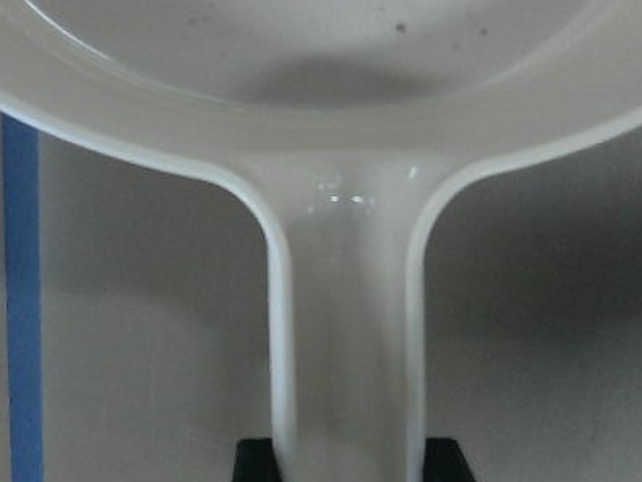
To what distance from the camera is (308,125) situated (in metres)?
0.202

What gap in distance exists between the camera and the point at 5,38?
0.177 metres

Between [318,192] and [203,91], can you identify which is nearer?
[318,192]

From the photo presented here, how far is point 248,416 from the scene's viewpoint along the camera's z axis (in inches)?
8.99

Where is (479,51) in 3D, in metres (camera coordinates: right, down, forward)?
(0.042, -0.050, 0.208)

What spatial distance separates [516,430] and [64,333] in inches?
5.54

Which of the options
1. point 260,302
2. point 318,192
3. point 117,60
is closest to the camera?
point 318,192

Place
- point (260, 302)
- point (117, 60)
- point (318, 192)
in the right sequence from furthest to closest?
point (260, 302) → point (117, 60) → point (318, 192)

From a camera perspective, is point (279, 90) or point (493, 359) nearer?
point (279, 90)

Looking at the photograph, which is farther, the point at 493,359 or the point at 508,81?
the point at 493,359

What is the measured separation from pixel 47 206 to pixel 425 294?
111 millimetres

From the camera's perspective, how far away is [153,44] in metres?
0.198

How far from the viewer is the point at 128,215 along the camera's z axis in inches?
8.41

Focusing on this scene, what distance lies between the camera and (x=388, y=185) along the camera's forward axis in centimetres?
15.8

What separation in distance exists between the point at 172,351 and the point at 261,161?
88mm

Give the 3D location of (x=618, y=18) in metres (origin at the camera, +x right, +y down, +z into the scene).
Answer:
(0.076, -0.056, 0.200)

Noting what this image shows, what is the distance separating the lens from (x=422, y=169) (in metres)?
0.156

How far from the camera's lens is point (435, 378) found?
0.229 meters

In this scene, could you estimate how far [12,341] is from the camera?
219 millimetres

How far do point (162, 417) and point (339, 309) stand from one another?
0.310 feet

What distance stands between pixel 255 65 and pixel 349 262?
70 mm

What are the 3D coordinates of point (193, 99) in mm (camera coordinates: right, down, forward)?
(-34, -37, 202)

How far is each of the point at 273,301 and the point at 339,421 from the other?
2.9 centimetres
